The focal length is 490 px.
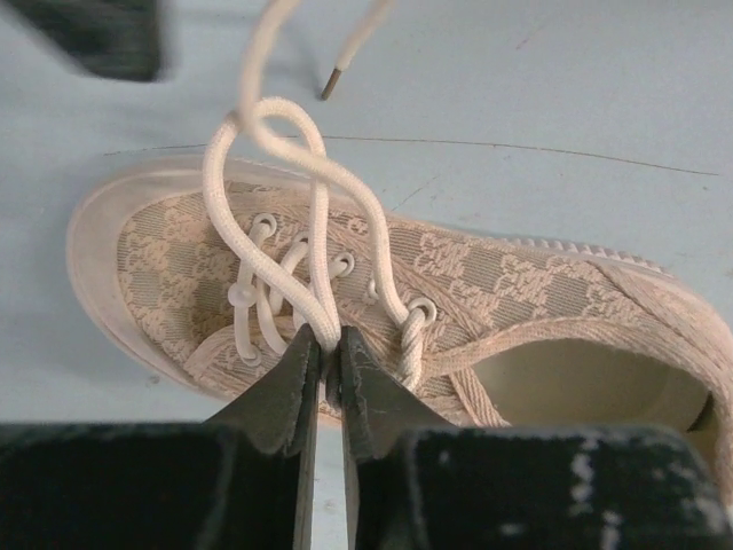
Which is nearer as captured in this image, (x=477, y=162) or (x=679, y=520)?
(x=679, y=520)

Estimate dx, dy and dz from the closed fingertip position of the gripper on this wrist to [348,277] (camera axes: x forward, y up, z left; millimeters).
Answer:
(10, 17, -5)

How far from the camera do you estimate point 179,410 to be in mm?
235

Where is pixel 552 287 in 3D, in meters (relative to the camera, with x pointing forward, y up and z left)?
(0.144, -0.003, -0.053)

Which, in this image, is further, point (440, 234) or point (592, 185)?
point (592, 185)

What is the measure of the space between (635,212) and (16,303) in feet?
0.951

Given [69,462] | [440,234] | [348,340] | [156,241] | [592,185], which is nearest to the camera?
[69,462]

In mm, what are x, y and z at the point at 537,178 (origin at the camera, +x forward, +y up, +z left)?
(202, 39, -69)

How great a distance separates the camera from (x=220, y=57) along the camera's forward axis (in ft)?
0.695

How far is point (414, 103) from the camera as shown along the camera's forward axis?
8.05 inches

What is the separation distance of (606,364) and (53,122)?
0.257 meters

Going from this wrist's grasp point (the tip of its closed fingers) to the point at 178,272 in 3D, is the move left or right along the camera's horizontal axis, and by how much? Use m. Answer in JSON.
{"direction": "left", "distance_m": 0.059}

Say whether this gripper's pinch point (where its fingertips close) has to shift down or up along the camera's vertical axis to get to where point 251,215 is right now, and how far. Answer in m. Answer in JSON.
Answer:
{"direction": "up", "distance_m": 0.038}

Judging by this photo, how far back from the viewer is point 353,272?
159 millimetres

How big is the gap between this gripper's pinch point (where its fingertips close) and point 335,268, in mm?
22

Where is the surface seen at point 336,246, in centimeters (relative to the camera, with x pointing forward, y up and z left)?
(16.2, 0.9, 1.0)

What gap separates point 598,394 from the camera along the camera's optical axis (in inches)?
6.57

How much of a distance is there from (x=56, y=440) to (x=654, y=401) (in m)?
0.176

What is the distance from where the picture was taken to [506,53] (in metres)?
0.198

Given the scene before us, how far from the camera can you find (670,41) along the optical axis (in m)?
0.191

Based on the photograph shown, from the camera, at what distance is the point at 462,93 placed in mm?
202

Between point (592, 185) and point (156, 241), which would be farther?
point (592, 185)

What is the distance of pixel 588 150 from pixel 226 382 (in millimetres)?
165

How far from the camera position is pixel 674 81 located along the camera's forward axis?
0.630 feet

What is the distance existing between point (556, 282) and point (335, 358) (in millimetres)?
67

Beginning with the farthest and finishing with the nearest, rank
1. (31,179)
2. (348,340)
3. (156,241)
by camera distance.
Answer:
(31,179) > (156,241) > (348,340)

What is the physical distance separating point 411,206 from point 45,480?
188 mm
